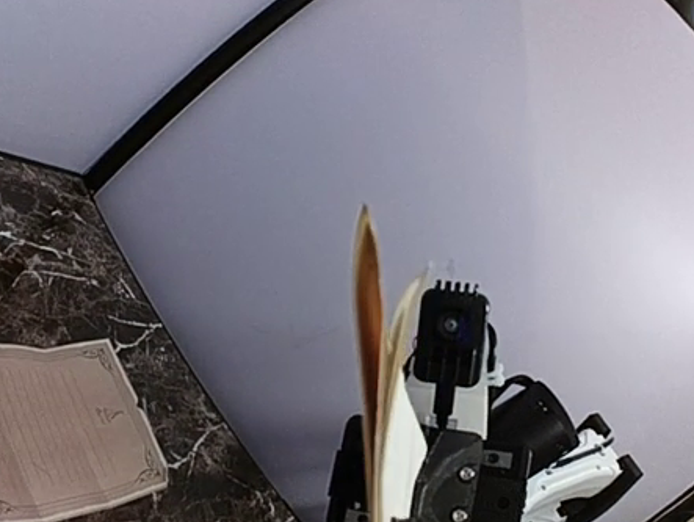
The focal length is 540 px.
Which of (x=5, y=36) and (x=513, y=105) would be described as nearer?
(x=5, y=36)

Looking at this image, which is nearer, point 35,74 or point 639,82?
point 35,74

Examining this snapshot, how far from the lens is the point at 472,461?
0.239 m

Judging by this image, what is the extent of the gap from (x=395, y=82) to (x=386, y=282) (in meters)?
0.307

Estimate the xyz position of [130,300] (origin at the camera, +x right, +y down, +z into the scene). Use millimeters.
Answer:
(-319, 58, 750)

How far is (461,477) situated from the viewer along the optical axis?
0.234 meters

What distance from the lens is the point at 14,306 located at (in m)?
0.520

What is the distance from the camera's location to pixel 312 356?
80.0 centimetres

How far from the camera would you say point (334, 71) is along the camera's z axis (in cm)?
82.3

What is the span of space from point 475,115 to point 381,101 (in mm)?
146

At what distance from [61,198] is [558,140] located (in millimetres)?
748

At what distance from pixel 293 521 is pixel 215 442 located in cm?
16.3

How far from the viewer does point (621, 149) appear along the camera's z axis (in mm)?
702

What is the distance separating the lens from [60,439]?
0.457 m

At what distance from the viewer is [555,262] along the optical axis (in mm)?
720

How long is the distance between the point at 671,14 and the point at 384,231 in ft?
1.915

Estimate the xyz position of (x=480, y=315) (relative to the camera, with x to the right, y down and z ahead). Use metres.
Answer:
(0.068, 0.028, 0.270)

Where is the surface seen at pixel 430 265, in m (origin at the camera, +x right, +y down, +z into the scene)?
(0.118, 0.007, 0.762)

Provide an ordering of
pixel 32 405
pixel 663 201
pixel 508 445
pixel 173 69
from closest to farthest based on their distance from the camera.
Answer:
pixel 508 445 < pixel 32 405 < pixel 663 201 < pixel 173 69

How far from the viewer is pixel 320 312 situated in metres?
0.802

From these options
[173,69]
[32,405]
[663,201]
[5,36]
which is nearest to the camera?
[32,405]

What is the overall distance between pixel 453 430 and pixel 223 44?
2.606ft

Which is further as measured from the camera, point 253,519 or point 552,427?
point 253,519
